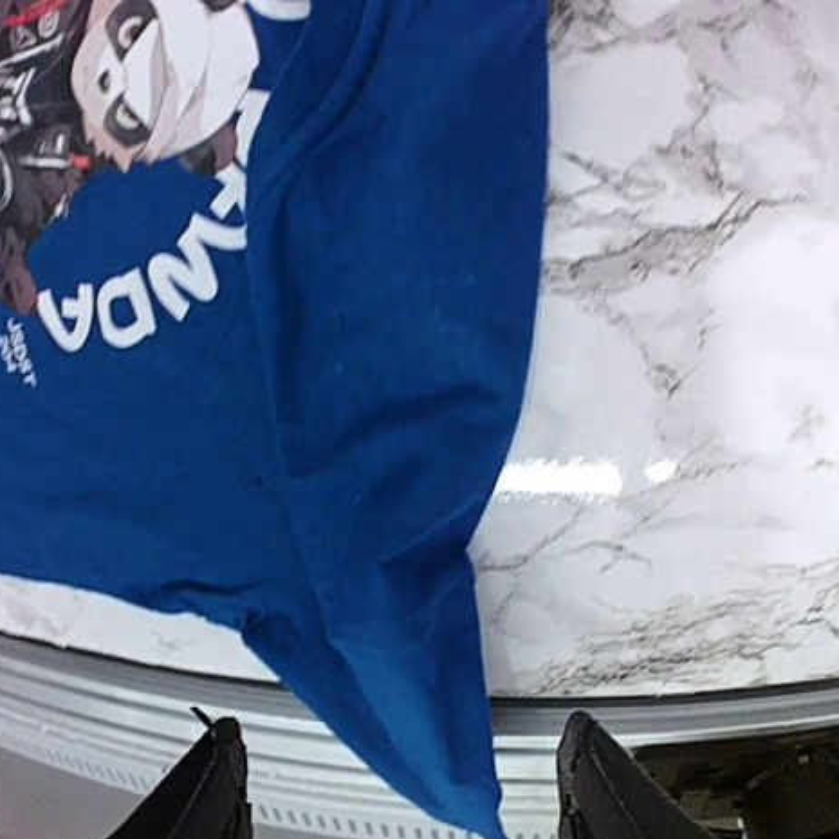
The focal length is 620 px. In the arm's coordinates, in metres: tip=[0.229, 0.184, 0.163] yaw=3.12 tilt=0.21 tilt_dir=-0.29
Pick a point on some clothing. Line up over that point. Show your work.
Clothing: at (253, 437)
Where the gripper would land: (469, 456)
Gap right in the image ≈ -0.083 m
Gap up in the image ≈ -0.003 m
Image right, in the arm's axes = (cos(yaw), sin(yaw)) = (cos(3.12), sin(3.12)) = (-1.000, 0.022)
Image up, in the arm's axes = (-sin(yaw), cos(yaw)) = (-0.022, -1.000)
Move = gap right × image right + gap up × image up = -0.083 × (-1.000, 0.022) + (-0.003) × (-0.022, -1.000) = (0.083, 0.001) m
New position = tip + move = (0.229, 0.184) + (0.083, 0.001) = (0.312, 0.185) m
Length of the move = √(0.083² + 0.001²) = 0.083 m
Already lined up (within 0.02 m)? 0.083 ≥ 0.02, so no
